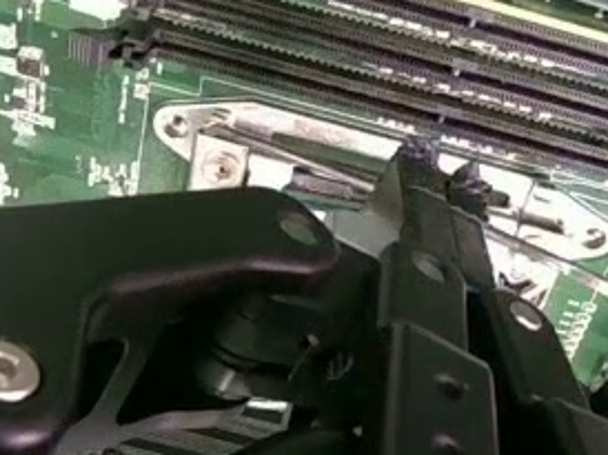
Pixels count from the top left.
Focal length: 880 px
How far is the surface at <313, 263> from me, looking through this camera (m)?

roughly 0.108 m

How far does the surface at <544, 305> lie from the point of view of this shot (m)?

roughly 0.201 m

Which is further into the scene, the surface at <580, 18> or the surface at <196, 338>?

the surface at <580, 18>

Depth check: is the surface at <449, 134> in front of the surface at <140, 391> from the camera's point of view?

no

how far between the surface at <449, 134> and the surface at <544, 305>
Measure in m.

roughly 0.050 m

Checking: how far is the surface at <509, 400> from my camera right now (m)?

roughly 0.104 m

